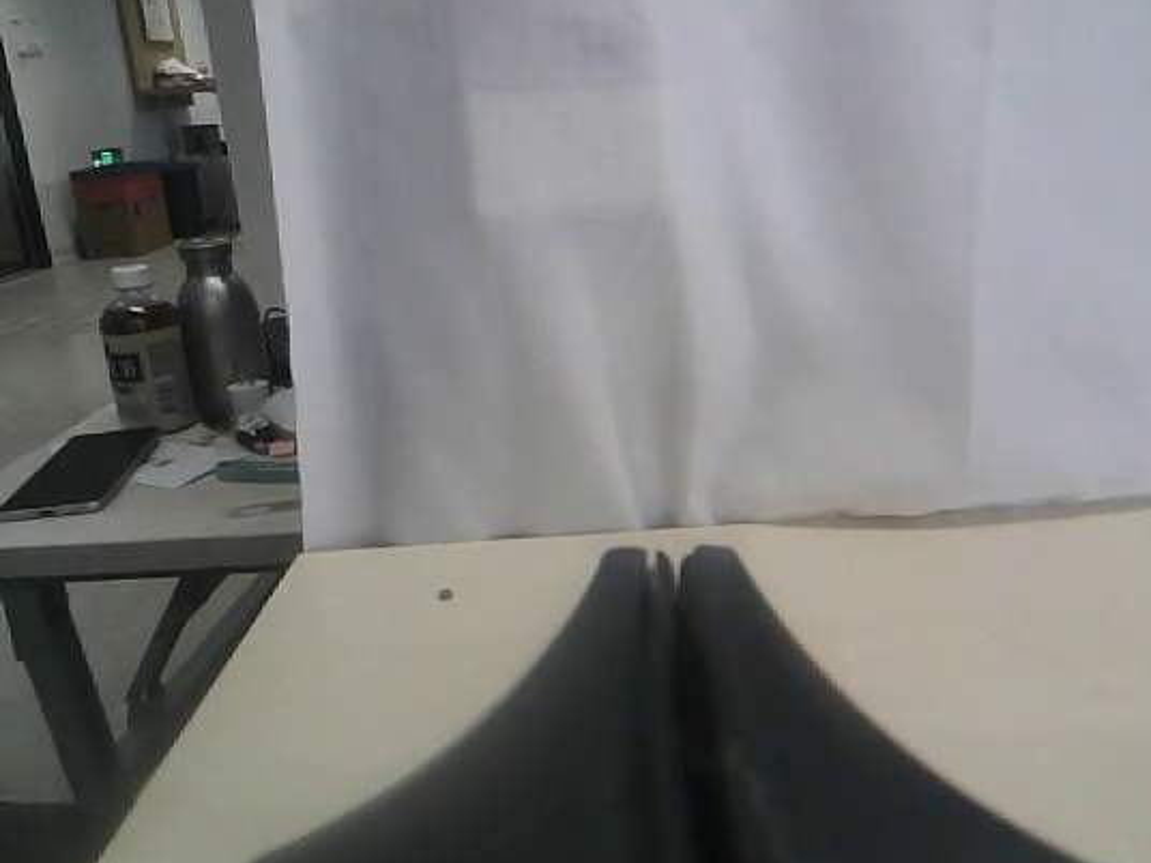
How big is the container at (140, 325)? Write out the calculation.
Physical size ≈ 16.1 cm
Edge pixels: (130, 265), (157, 425)
Apparent size = √((157 − 130)² + (425 − 265)²) = 162 px
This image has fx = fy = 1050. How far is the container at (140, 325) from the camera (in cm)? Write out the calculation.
Depth = focal length × physical size ÷ apparent size = 1050 × 16.1 ÷ 162 = 104.4 cm
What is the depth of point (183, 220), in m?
4.917
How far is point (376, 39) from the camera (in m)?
0.632
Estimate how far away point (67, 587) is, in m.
1.002
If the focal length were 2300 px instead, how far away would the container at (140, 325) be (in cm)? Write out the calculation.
Depth = focal length × physical size ÷ apparent size = 2300 × 16.1 ÷ 162 = 228.6 cm
